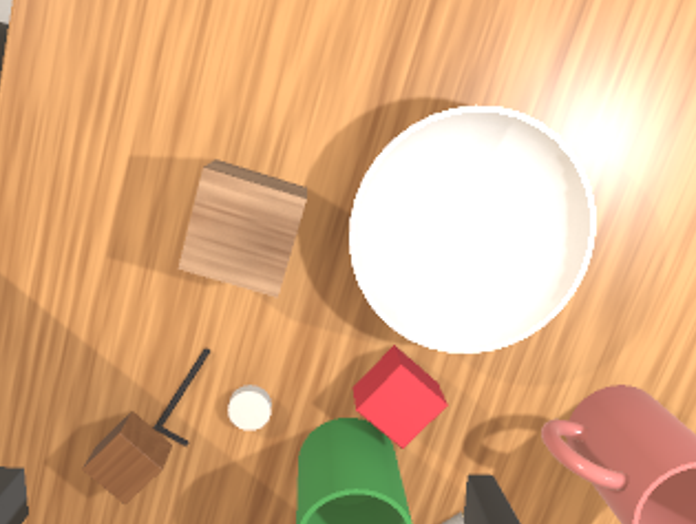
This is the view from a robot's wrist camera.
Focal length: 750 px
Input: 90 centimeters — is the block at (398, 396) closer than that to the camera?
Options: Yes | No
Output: Yes
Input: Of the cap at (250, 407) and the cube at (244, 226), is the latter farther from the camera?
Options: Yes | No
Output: No
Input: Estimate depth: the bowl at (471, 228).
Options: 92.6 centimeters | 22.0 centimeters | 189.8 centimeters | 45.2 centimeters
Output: 45.2 centimeters
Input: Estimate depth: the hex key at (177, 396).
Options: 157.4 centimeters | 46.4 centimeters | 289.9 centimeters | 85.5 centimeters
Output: 46.4 centimeters
